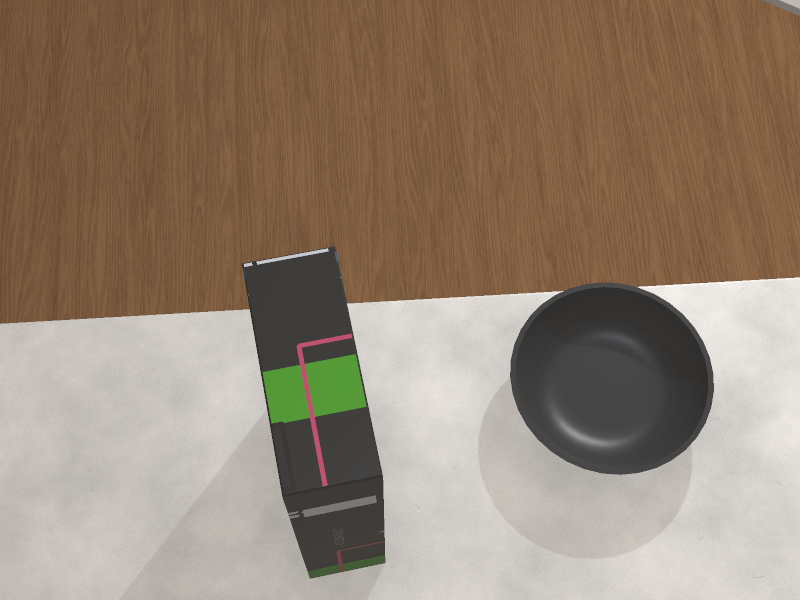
- The bowl seen at 612,378 or the box seen at 317,410: which one is farther away from the camera?
- The bowl.
- Range to pixel 709,276? I need it in m.
- Roughly 1.630 m.
- Camera distance of pixel 239,412? I need it in m.
- Roughly 0.683 m.
